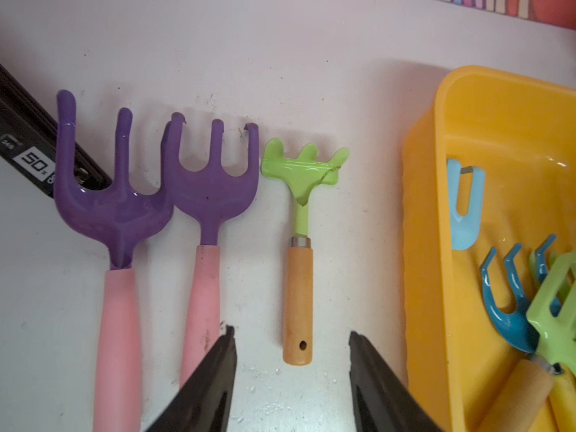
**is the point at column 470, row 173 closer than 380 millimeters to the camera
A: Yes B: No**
A: Yes

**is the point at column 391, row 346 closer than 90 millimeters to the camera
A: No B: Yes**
A: No

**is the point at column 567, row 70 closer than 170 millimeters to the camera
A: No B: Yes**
A: No

